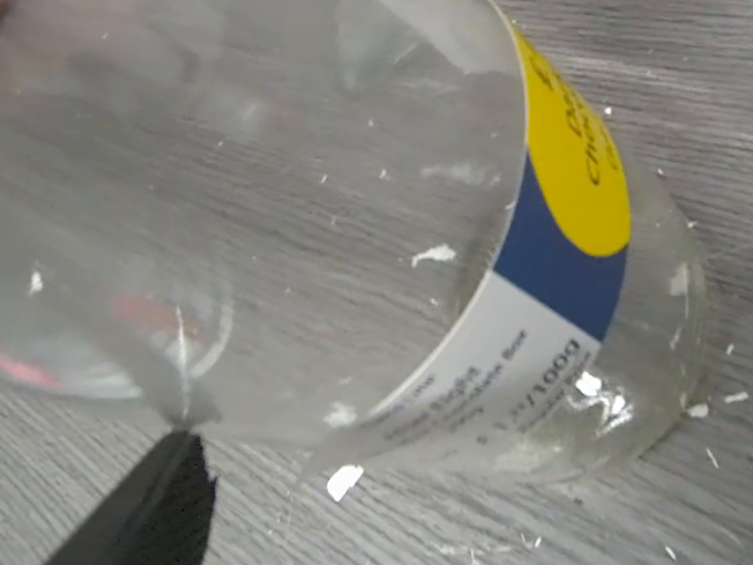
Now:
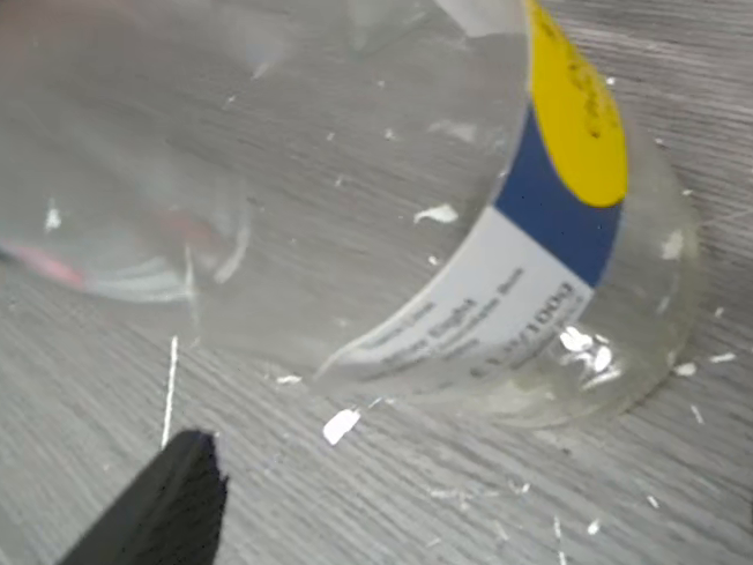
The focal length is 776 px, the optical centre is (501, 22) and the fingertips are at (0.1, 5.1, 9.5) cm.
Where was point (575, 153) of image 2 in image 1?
[575, 202]
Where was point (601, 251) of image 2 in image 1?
[607, 302]
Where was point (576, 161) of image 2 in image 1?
[577, 211]
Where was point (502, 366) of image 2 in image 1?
[509, 430]
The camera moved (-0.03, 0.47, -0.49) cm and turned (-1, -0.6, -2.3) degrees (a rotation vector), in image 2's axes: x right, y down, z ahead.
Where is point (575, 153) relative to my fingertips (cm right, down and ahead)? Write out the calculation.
In image 1: (575, 202)
Lens distortion: small
With the camera's turn undone = (575, 202) rotated by (1, 0.6, 2.3) degrees = (576, 191)
Disparity in y = 191 - 153 = 38 px
Pixels from centre = 191 - 22 = 169 px
Depth = (focal length × move down - pixels from centre × move ahead) / disparity = (776 × 0.47 - 169 × (-0.49)) / 38 = (364.72 - (-82.81)) / 38 = 447.53 / 38 = 11.8 cm
Right of the camera = (x - centre x) × depth / focal length = (575 - 501) × 11.8 / 776 = 1.1 cm
Down from the camera = (y - centre y) × depth / focal length = (153 - 22) × 11.8 / 776 = 2.0 cm
From the fingertips = (right, down, depth) - fingertips = (1.1, 2.0, 11.8) - (0.1, 5.1, 9.5) = (1.0, -3.1, 2.3) cm
Between the fingers? no
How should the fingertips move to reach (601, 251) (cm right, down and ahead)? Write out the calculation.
In image 1: (607, 302)
Lens distortion: small
With the camera's turn undone = (607, 302) rotated by (1, 0.6, 2.3) degrees = (604, 291)
Disparity in y = 291 - 251 = 40 px
Pixels from centre = 291 - 22 = 269 px
Depth = (focal length × move down - pixels from centre × move ahead) / disparity = (776 × 0.47 - 269 × (-0.49)) / 40 = (364.72 - (-131.81)) / 40 = 496.53 / 40 = 12.4 cm
Right of the camera ≈ 1.6 cm
Down from the camera ≈ 3.4 cm
From the fingertips = (right, down, depth) - fingertips = (1.6, 3.4, 12.4) - (0.1, 5.1, 9.5) = (1.5, -1.7, 2.9) cm
Between the fingers? no
